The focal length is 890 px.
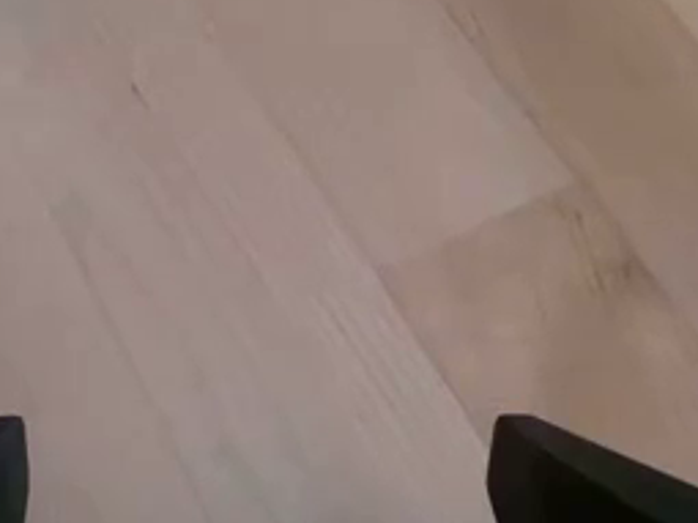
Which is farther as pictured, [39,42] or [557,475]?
[39,42]

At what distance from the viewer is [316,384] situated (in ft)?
0.489

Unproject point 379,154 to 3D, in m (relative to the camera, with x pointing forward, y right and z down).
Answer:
(0.175, 0.005, -0.020)

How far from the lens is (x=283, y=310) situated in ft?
0.504

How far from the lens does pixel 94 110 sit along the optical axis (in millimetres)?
162

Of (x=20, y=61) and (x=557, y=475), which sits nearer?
(x=557, y=475)

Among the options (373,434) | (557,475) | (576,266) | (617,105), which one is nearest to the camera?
(557,475)

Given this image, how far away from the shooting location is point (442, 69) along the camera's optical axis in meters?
0.188

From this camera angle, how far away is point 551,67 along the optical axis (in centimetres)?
19.6

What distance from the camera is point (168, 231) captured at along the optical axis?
15.5 centimetres

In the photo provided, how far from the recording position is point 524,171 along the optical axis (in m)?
0.182

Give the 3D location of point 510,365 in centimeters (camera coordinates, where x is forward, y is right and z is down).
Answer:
(16.1, 2.7, 1.8)

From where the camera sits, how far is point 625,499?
0.085 m

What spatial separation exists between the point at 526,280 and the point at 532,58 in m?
0.053

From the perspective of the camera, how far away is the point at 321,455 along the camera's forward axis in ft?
0.471

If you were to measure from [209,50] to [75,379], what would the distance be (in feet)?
0.241

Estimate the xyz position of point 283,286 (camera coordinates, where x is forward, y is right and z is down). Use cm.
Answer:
(15.6, -1.2, 0.4)

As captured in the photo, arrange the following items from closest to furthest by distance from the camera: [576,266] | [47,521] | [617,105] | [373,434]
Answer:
[47,521] < [373,434] < [576,266] < [617,105]

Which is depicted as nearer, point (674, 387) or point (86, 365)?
point (86, 365)

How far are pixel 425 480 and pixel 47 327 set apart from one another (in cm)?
6.7

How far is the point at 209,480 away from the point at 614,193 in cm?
9.9
